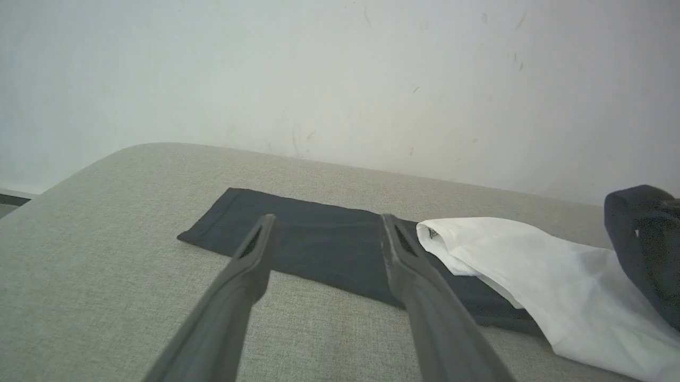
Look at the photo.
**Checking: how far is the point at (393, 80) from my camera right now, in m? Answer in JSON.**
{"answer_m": 0.515}

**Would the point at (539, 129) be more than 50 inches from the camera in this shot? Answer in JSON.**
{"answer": false}

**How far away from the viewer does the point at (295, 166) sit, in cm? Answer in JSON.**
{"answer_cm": 42.7}

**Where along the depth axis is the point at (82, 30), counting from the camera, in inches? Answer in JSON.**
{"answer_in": 19.5}

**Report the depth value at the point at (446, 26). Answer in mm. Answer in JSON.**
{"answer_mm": 455}

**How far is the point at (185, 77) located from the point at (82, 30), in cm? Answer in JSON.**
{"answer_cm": 22.0}

